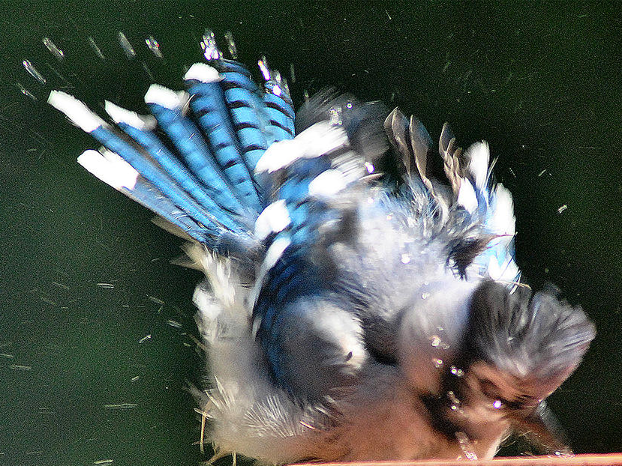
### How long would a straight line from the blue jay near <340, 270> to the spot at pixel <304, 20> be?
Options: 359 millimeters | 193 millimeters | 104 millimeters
193 millimeters

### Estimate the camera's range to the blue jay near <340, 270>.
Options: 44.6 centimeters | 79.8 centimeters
44.6 centimeters

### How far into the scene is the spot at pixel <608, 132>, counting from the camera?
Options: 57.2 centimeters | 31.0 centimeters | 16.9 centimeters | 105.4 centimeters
57.2 centimeters

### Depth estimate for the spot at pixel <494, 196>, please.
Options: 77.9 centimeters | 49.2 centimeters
49.2 centimeters

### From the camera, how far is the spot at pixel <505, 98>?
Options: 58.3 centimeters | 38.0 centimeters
58.3 centimeters

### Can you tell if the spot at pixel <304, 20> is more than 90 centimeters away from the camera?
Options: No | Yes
No

